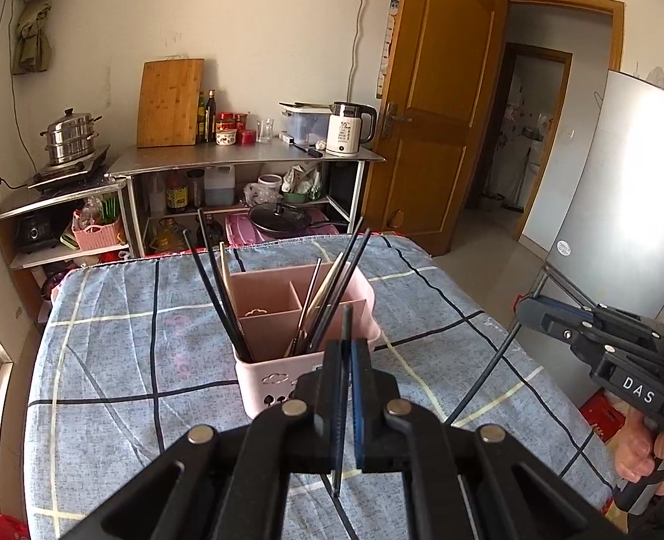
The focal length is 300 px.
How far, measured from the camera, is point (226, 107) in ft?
4.29

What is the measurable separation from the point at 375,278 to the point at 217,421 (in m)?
0.38

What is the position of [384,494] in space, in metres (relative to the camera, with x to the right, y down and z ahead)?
(0.052, 0.235, 0.250)

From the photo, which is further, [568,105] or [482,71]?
[568,105]

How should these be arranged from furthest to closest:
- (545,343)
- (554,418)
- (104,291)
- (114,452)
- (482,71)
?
(482,71)
(545,343)
(104,291)
(554,418)
(114,452)

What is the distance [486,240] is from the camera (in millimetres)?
2532

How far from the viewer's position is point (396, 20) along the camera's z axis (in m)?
1.06

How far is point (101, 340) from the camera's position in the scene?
1.140 ft

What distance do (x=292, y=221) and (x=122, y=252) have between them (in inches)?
33.09

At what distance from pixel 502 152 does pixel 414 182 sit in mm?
2310

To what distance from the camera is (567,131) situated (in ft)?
6.12

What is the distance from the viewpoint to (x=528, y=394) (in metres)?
0.36

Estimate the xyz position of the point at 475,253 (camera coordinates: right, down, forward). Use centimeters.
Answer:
(116.2, -13.0, 226.5)

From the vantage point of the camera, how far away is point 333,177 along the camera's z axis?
5.597ft

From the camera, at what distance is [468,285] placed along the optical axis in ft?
6.15

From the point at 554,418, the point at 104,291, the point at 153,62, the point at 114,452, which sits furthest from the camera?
the point at 153,62

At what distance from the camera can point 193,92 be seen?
114.5 centimetres

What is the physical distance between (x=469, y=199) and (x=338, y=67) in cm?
224.3

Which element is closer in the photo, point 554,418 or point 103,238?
point 554,418

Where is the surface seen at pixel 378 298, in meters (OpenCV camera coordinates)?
(0.080, 0.049, 0.519)

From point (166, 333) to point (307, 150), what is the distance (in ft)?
3.48

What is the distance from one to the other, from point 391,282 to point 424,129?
123.8cm

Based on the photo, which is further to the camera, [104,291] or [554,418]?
[104,291]
